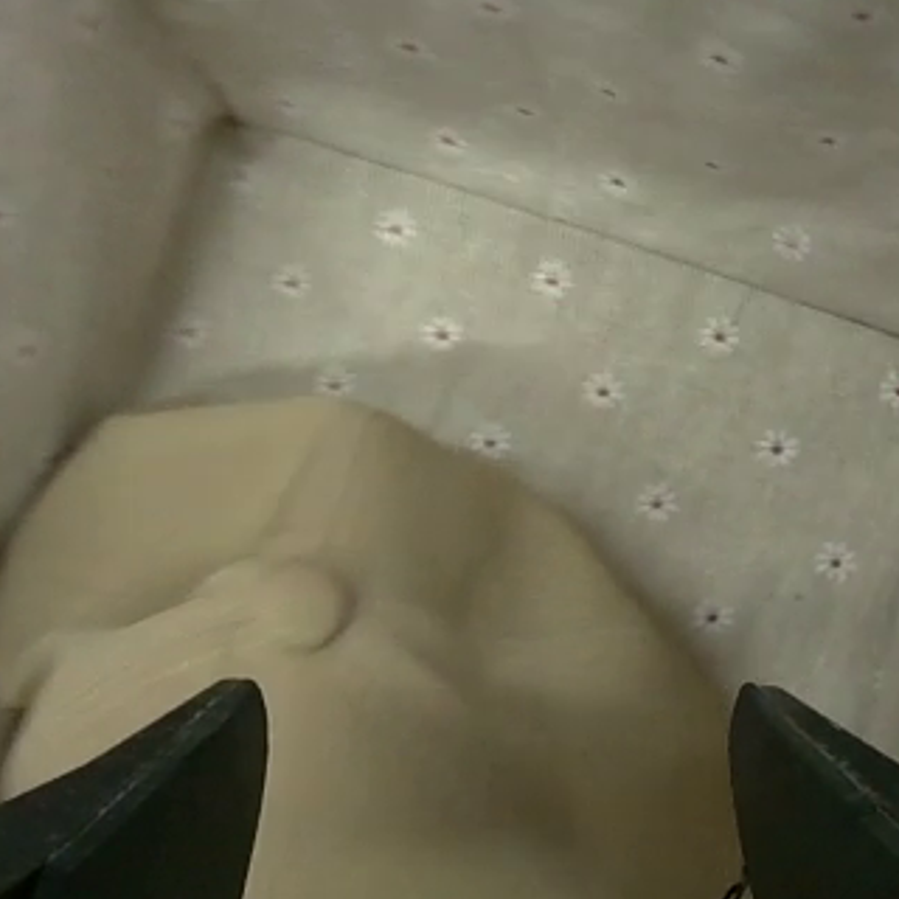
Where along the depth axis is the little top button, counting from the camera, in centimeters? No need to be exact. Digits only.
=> 20
